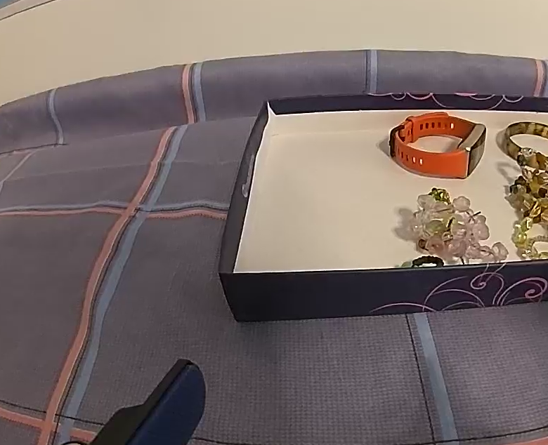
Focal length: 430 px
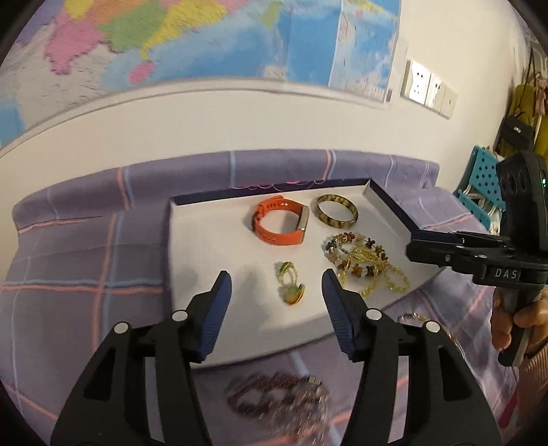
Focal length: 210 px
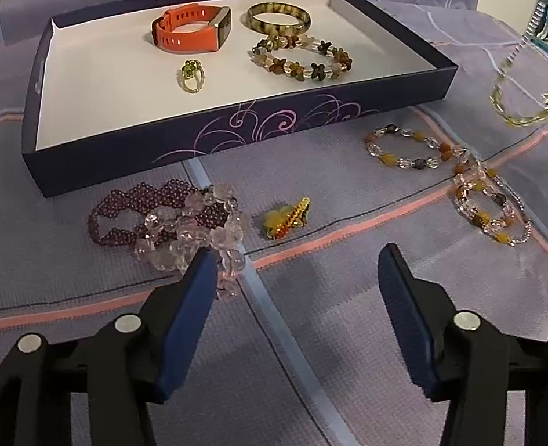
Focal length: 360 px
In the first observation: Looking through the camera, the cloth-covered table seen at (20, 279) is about 24.0 centimetres away.
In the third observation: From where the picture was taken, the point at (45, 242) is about 14.7 centimetres away.
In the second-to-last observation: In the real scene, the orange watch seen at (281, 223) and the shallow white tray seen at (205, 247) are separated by 9.1 centimetres, point to point.
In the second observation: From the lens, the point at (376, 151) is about 39.0 centimetres away.
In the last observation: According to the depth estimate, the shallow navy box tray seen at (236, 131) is 18.7 centimetres from the camera.
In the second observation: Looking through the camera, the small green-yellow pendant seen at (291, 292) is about 17.7 centimetres away.
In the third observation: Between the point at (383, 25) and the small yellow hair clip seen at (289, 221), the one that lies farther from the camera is the point at (383, 25).
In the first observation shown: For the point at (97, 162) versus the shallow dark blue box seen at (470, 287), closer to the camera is the shallow dark blue box seen at (470, 287).
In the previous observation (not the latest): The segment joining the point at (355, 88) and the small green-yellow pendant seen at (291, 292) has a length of 33.2 centimetres.
